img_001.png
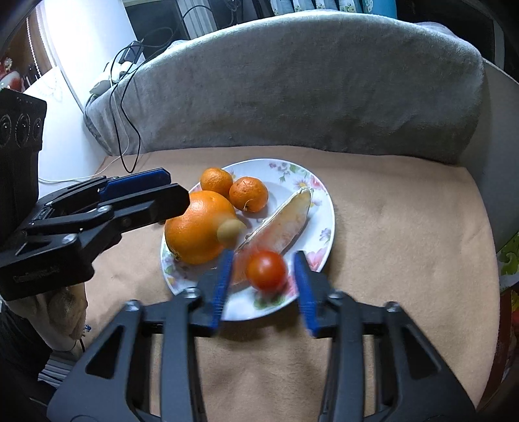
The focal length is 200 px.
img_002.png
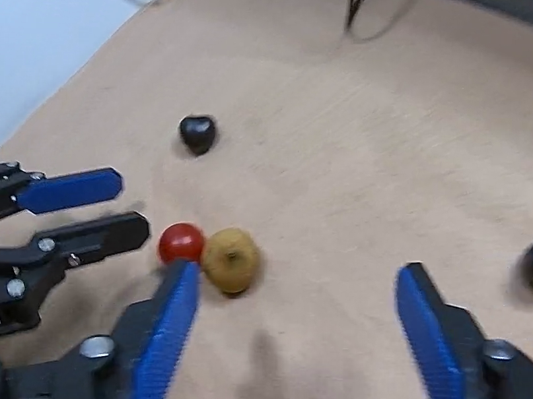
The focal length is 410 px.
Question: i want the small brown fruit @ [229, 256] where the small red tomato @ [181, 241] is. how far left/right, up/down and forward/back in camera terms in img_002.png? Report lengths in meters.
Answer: Left by 0.026 m; up by 0.002 m; forward by 0.019 m

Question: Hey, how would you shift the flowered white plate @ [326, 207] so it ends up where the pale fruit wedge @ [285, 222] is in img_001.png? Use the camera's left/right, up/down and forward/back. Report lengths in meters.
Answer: Left by 0.037 m; down by 0.012 m; back by 0.002 m

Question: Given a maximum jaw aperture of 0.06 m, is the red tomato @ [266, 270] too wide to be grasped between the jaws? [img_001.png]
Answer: No

